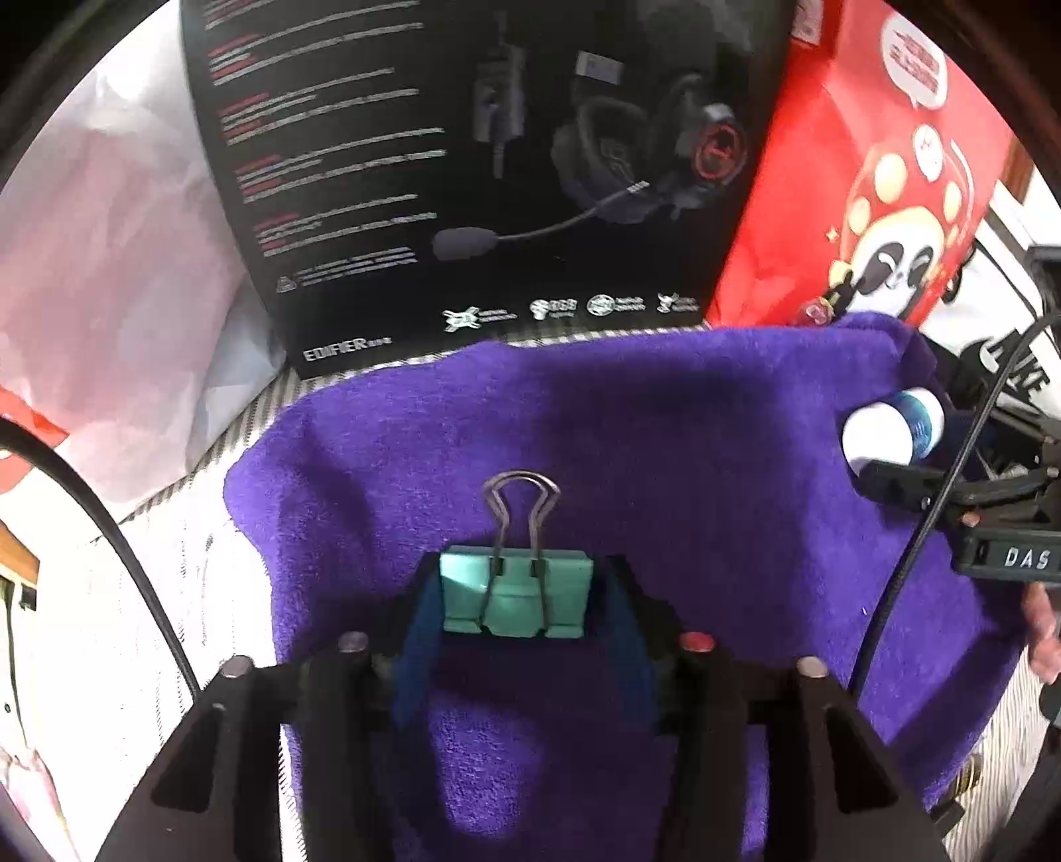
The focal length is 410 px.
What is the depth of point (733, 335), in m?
0.139
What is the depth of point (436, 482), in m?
0.129
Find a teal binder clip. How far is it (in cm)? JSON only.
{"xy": [502, 591], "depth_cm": 10.6}
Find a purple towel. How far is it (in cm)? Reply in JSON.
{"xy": [690, 453], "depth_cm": 14.6}
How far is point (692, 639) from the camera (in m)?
0.074
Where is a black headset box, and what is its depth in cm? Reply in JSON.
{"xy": [432, 175], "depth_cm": 10.7}
